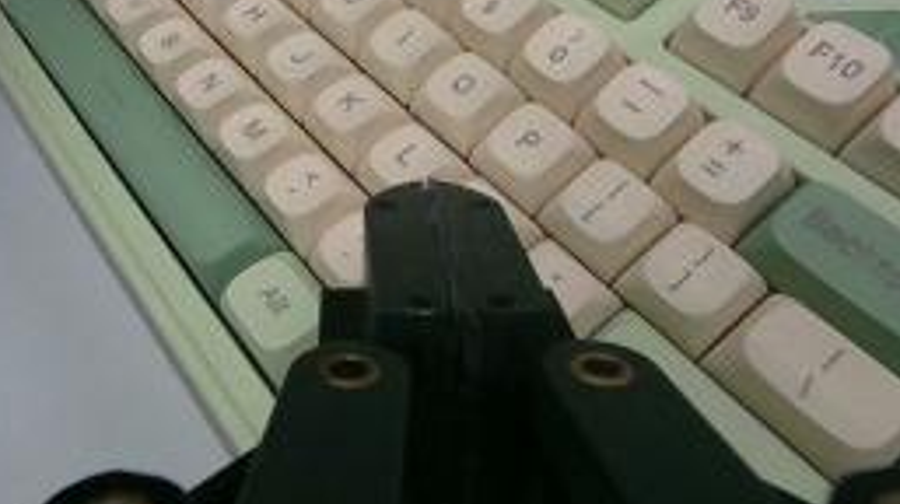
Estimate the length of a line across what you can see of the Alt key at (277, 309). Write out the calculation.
Actual size ≈ 1.7 cm
Edge pixels: (242, 345), (309, 278)
Apparent size = √((309 − 242)² + (345 − 278)²) = 95 px
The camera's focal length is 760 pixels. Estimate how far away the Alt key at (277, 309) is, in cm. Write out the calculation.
Distance = focal length × actual size / apparent size = 760 × 1.7 / 95 = 13.6 cm
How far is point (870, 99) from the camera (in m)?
0.130
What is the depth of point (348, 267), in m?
0.139
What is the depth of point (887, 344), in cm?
11.2
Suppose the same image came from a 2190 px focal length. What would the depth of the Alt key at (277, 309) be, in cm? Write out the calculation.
Distance = focal length × actual size / apparent size = 2190 × 1.7 / 95 = 39.2 cm
